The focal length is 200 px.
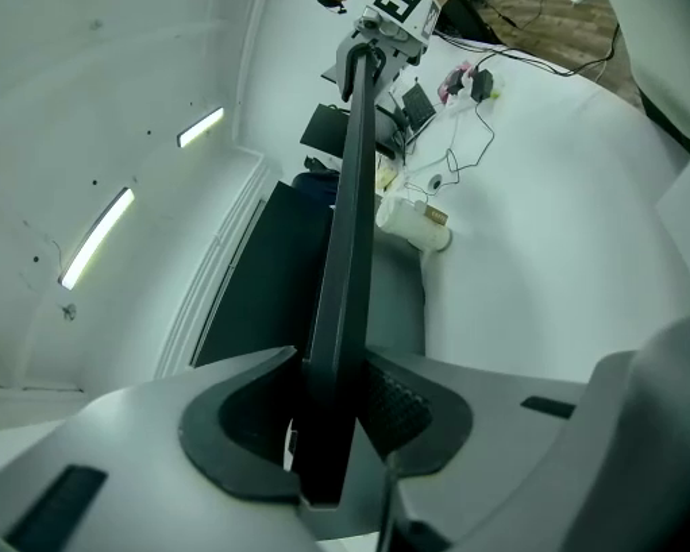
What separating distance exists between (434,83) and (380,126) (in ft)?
1.133

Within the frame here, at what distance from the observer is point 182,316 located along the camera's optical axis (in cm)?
226.9

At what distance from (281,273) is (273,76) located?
4.116m

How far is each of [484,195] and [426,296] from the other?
285 mm

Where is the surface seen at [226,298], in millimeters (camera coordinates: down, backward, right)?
(57, -410, -261)

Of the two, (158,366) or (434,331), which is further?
(158,366)

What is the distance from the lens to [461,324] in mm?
406

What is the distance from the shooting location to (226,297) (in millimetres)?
411

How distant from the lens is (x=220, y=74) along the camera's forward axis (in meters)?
2.274

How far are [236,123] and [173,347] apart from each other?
435.1cm

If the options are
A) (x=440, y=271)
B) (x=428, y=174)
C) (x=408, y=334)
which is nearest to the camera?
(x=408, y=334)

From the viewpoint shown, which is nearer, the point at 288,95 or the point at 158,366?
the point at 158,366

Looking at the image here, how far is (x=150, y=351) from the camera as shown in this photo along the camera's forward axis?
6.433ft

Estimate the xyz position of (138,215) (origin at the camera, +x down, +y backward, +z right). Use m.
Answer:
(-0.806, -2.023, -3.009)

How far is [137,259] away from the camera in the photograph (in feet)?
7.066

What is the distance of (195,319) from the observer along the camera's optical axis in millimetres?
2483

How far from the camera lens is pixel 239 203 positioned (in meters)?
3.237

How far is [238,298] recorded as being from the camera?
42.5cm

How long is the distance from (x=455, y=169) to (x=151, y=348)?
3458mm

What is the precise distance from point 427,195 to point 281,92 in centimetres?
393.2

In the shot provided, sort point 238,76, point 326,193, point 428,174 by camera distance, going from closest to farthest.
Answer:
point 428,174 → point 326,193 → point 238,76

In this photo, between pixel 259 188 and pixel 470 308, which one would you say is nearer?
pixel 470 308

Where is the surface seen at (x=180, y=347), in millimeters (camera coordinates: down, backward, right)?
(1049, -2215, -2172)
